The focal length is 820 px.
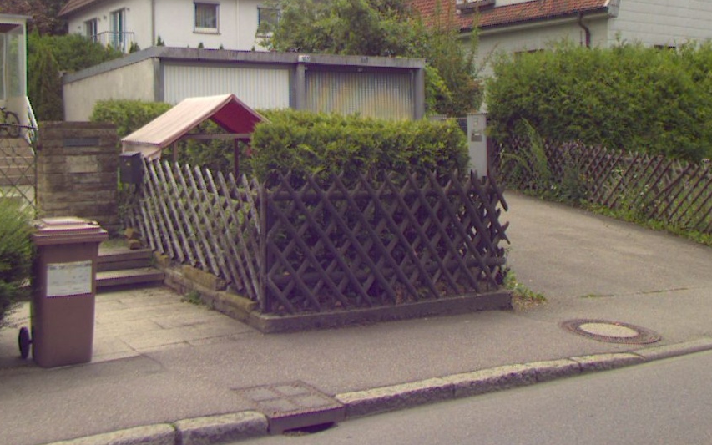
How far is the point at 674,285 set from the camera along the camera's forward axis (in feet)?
30.1

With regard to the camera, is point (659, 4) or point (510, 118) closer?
point (510, 118)

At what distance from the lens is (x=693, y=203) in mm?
12059

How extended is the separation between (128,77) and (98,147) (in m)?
6.84

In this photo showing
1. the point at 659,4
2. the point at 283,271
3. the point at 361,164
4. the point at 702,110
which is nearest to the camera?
the point at 283,271

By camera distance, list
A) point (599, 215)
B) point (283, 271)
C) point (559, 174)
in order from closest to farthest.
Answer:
1. point (283, 271)
2. point (599, 215)
3. point (559, 174)

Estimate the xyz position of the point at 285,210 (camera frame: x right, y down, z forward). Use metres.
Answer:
(-0.59, -0.09, 6.70)

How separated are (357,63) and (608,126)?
529 centimetres

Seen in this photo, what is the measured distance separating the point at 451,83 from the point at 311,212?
536 inches

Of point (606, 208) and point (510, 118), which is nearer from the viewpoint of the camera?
point (606, 208)

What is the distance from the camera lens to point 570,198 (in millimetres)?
14624

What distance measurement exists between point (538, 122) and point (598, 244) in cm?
517

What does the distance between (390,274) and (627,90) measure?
9.66 m

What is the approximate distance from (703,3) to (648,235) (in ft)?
58.7

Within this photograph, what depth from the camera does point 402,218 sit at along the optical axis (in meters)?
7.24

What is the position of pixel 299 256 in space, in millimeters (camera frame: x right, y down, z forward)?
(-456, 257, 6512)

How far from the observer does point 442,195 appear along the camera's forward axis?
7745 mm

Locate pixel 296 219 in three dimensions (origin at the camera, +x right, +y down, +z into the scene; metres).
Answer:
(-0.50, -0.02, 6.76)

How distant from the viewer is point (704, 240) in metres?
11.8

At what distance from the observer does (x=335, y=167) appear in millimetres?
6779

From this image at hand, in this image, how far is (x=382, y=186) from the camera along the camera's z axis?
6936mm

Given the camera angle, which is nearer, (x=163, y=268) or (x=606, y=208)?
(x=163, y=268)

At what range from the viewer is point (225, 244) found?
6.76 meters
